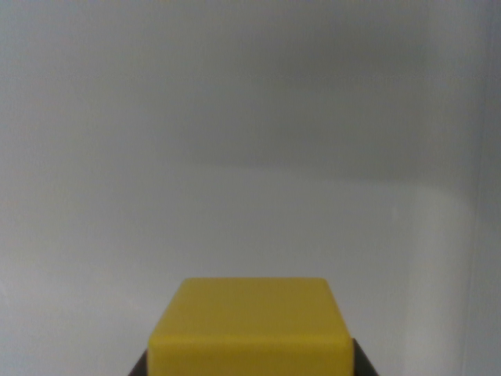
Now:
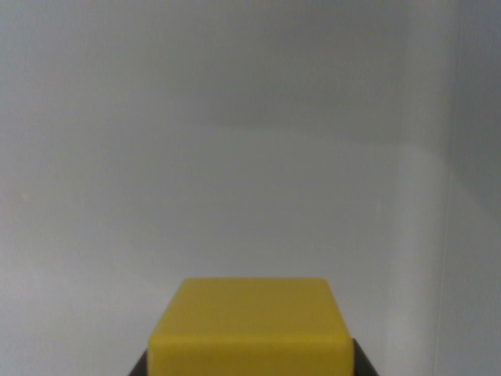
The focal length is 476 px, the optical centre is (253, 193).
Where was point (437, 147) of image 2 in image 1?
[464, 145]
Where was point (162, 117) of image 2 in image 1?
[145, 110]
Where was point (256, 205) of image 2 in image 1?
[254, 212]
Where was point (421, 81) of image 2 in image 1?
[446, 68]
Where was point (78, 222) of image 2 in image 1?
[50, 231]
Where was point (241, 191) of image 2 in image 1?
[237, 196]
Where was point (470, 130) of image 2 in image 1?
out of view
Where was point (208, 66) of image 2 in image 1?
[198, 51]
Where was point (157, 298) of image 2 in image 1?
[141, 318]
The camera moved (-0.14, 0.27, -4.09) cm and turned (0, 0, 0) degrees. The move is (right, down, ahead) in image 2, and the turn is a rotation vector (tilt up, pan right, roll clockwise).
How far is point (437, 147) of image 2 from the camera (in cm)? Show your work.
In image 1: (464, 145)
Lens distortion: small
Without the rotation = (464, 145) rotated by (0, 0, 0) degrees = (464, 145)
Parallax in x = 464 - 437 = 27 px
Pixels from centre = 464 - 253 = 211 px
Depth = (focal length · move right - pixels from centre · move ahead) / parallax = (476 · (-0.14) - 211 · (-4.09)) / 27 = (-66.64 - (-862.99)) / 27 = 796.35 / 27 = 29.5 cm
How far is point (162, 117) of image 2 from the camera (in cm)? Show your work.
In image 1: (145, 110)
Lens distortion: small
Without the rotation = (145, 110) rotated by (0, 0, 0) degrees = (145, 110)
Parallax in x = 145 - 162 = -17 px
Pixels from centre = 145 - 253 = -108 px
Depth = (focal length · move right - pixels from centre · move ahead) / parallax = (476 · (-0.14) - (-108) · (-4.09)) / (-17) = (-66.64 - 441.72) / (-17) = -508.36 / (-17) = 29.9 cm
